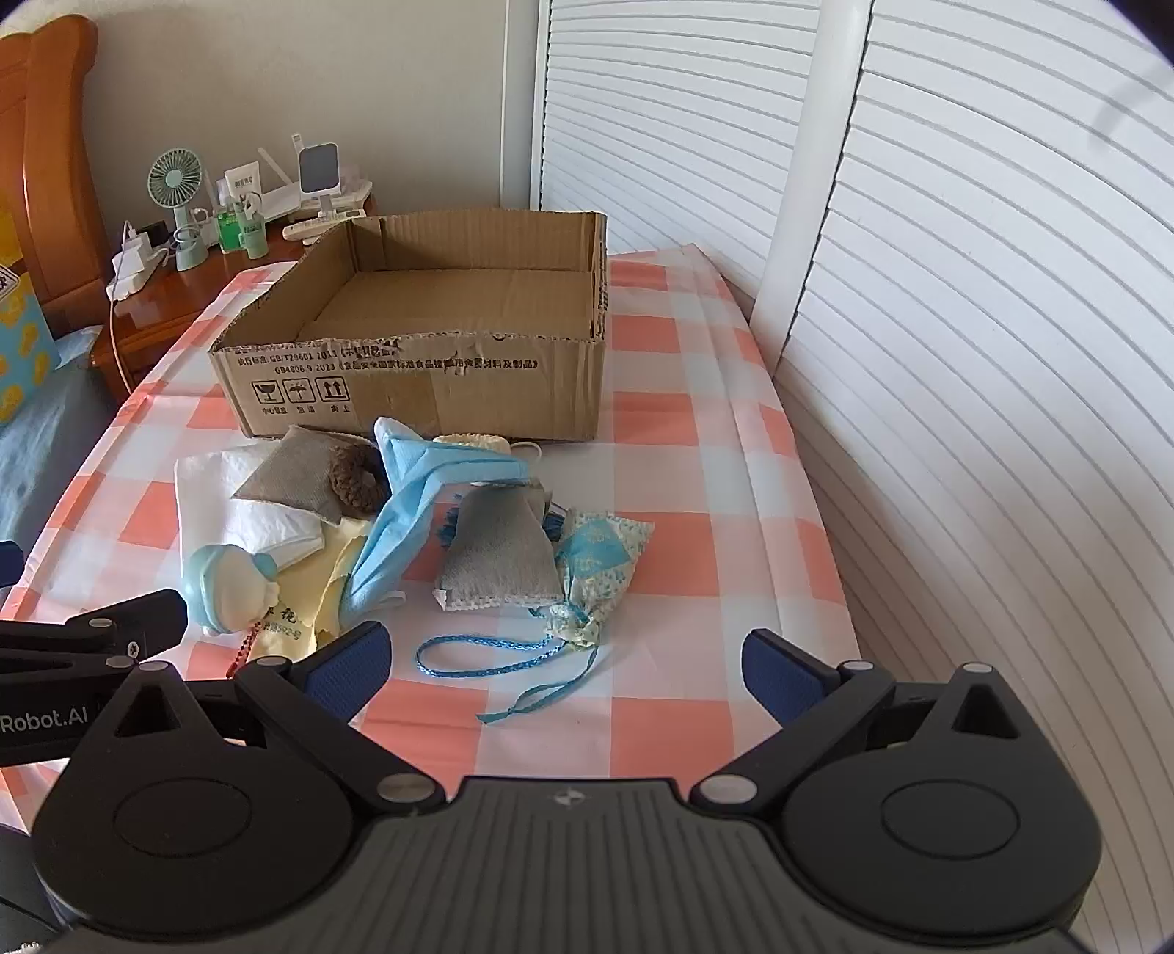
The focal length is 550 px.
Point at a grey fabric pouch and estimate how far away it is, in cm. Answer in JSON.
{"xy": [499, 561], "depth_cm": 26.0}
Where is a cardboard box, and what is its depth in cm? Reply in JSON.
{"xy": [360, 310], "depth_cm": 42.4}
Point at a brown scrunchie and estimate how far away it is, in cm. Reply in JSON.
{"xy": [360, 488], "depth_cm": 28.1}
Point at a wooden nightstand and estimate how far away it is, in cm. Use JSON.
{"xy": [152, 319], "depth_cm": 56.0}
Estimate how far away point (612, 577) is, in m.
0.255
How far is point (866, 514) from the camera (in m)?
0.416
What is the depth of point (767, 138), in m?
0.397
